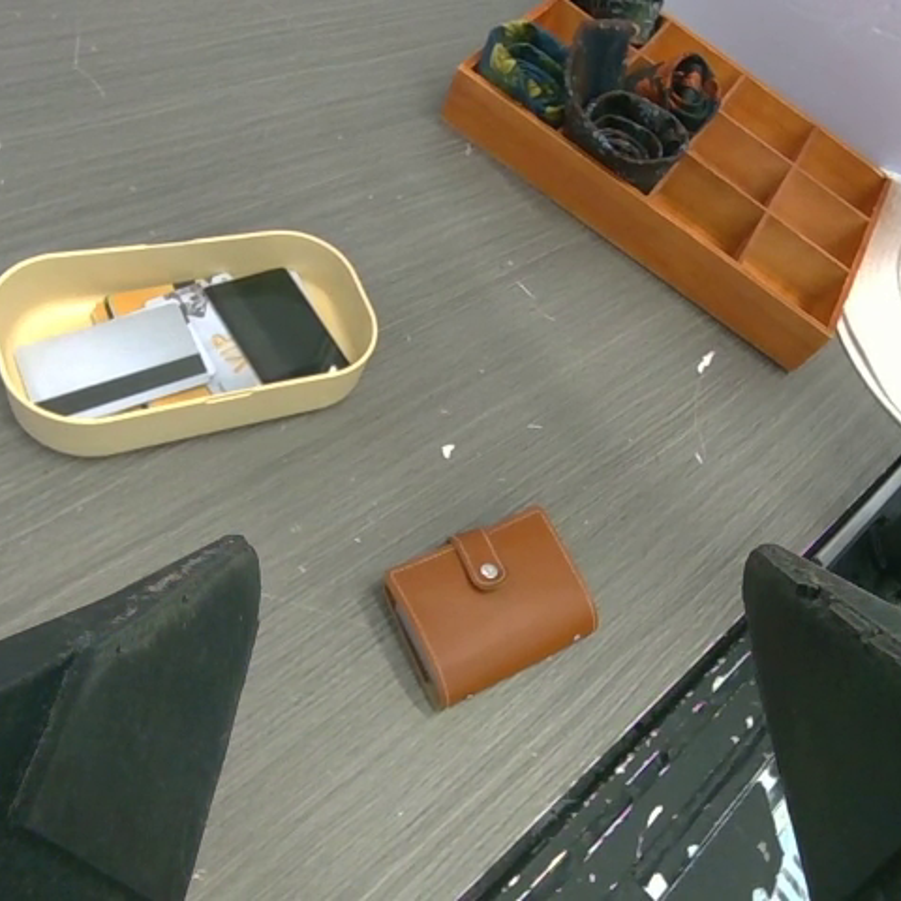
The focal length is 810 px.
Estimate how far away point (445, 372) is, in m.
0.52
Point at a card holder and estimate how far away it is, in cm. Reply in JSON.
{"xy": [492, 601], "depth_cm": 42.7}
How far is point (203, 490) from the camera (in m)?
0.42
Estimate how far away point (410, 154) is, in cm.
60.1
